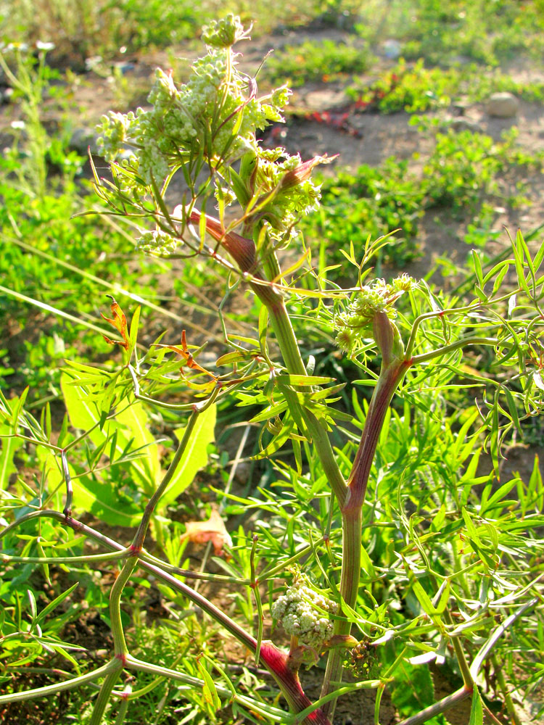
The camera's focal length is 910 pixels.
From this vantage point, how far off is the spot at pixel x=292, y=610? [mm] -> Looks like 566 millimeters.
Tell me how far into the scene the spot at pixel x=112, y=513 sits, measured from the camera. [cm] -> 79.2 centimeters.
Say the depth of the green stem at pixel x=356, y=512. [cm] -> It's 57.3 centimeters away.
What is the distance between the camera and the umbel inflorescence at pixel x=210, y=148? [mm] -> It's about 508 millimeters away.
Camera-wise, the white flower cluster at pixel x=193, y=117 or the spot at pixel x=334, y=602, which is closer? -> The closer one is the white flower cluster at pixel x=193, y=117.
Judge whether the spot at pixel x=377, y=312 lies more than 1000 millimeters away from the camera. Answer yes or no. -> no
